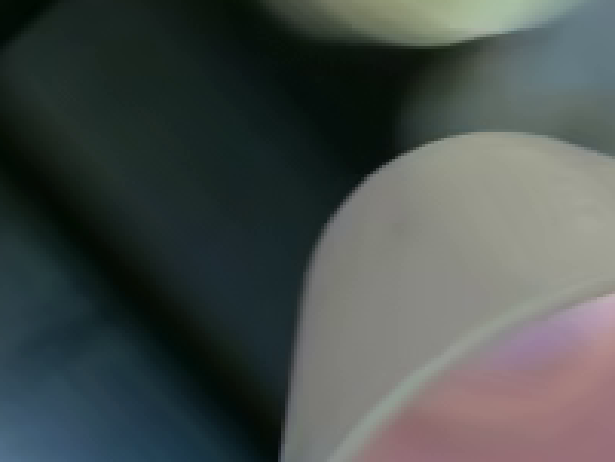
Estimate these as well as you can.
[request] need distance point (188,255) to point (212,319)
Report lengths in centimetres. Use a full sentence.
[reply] Going straight from point (188,255) to point (212,319) covers 2.3cm.
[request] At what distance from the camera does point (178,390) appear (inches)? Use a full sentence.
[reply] The estimated depth of point (178,390) from the camera is 12.7in.
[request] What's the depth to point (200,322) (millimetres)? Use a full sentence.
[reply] The camera sees point (200,322) at a depth of 322mm.
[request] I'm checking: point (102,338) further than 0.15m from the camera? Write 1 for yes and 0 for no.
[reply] 1
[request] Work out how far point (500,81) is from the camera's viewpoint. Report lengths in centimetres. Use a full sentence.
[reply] In camera coordinates, point (500,81) has a depth of 29.0cm.
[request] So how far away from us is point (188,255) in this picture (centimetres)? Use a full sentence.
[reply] Point (188,255) appears at a camera distance of 31.9cm.
